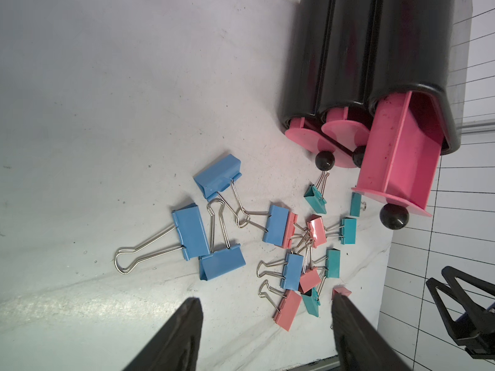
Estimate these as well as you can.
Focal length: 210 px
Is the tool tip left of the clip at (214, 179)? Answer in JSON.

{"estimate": false}

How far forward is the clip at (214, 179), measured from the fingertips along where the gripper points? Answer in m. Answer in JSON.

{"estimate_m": 0.139}

